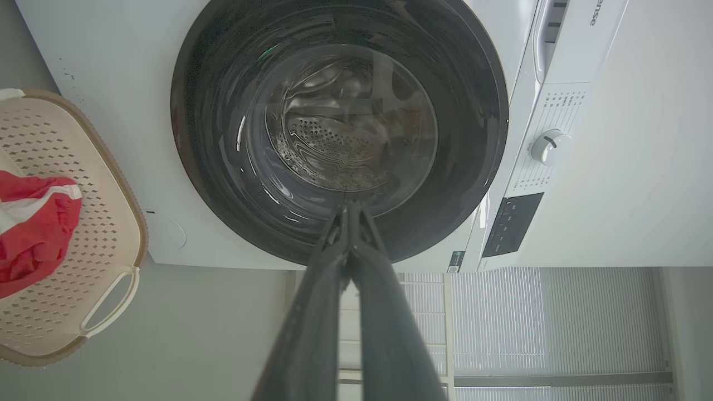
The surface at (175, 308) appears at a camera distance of 75.3 cm.
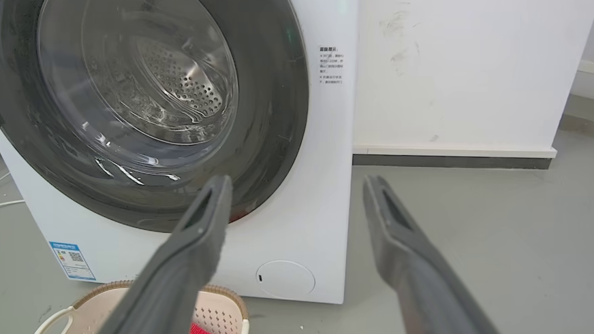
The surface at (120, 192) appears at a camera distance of 55.0 cm.
